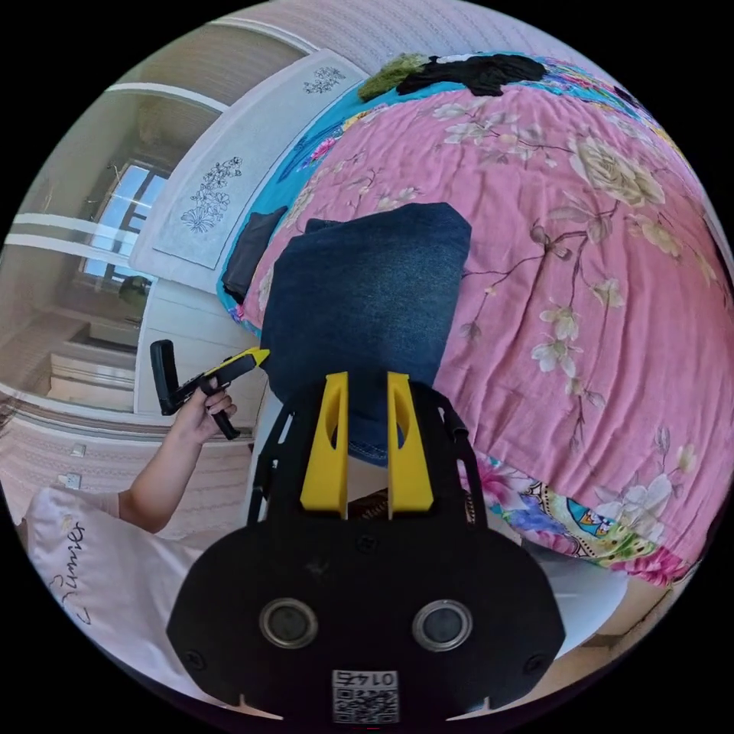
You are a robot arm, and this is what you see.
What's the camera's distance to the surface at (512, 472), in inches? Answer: 8.5in
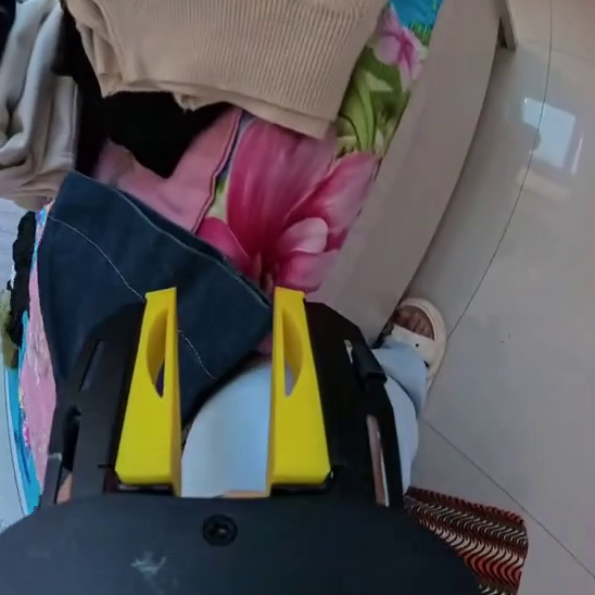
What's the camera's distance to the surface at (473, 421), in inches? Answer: 33.8in
